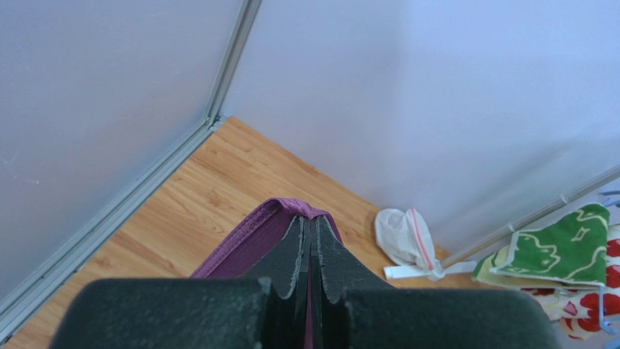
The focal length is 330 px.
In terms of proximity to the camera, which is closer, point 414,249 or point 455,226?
point 414,249

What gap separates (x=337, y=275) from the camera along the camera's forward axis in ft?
0.260

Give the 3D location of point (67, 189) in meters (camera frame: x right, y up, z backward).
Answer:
(-0.358, -0.022, -0.481)

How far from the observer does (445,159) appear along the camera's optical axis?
31.60 inches

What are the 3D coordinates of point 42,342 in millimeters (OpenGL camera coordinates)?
(-371, -233, -450)

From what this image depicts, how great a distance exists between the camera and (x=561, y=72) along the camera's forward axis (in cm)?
61.5

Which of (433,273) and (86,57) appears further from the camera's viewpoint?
(433,273)

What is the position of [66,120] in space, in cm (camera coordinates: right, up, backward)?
(-30.0, 6.6, -40.2)

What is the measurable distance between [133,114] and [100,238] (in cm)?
22.6

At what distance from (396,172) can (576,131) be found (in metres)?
0.390

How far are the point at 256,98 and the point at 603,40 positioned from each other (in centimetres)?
71.9

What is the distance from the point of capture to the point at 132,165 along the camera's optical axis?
2.122 feet

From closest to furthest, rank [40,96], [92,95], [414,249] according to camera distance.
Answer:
[40,96]
[92,95]
[414,249]

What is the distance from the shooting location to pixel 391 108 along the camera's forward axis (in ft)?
2.506

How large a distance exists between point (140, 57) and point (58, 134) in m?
0.155

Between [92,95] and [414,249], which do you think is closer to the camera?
[92,95]

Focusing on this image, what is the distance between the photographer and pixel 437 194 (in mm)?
870

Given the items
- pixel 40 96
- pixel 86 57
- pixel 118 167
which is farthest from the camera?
pixel 118 167

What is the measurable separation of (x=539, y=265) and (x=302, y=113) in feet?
1.988

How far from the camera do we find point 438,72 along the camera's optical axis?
0.686 m

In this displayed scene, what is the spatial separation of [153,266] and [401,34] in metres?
0.649

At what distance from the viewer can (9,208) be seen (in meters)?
0.391

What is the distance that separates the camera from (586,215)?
595 mm
